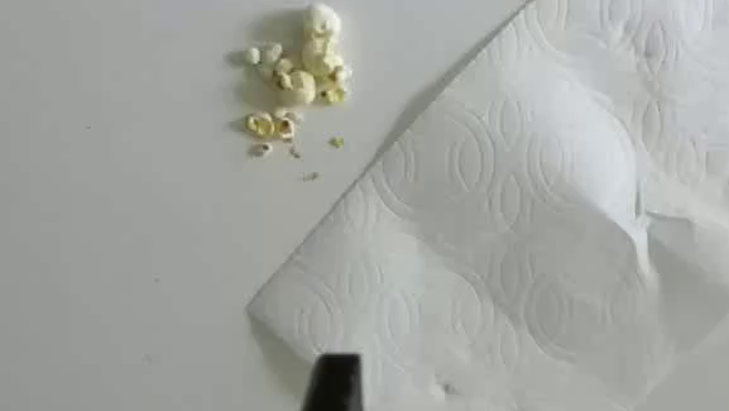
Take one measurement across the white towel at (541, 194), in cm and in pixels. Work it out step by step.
Actual size ≈ 18.1 cm
Edges: (437, 91), (694, 345)
Size in the image = √((694 - 437)² + (345 - 91)²) = 361 px
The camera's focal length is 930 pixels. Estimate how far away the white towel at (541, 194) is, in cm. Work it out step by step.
Depth = focal length × actual size / size in the image = 930 × 18.1 / 361 = 46.6 cm
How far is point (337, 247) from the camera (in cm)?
44.1
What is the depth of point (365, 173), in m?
0.441
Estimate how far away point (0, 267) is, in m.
0.425
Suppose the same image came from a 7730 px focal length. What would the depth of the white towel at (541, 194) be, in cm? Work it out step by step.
Depth = focal length × actual size / size in the image = 7730 × 18.1 / 361 = 387.6 cm
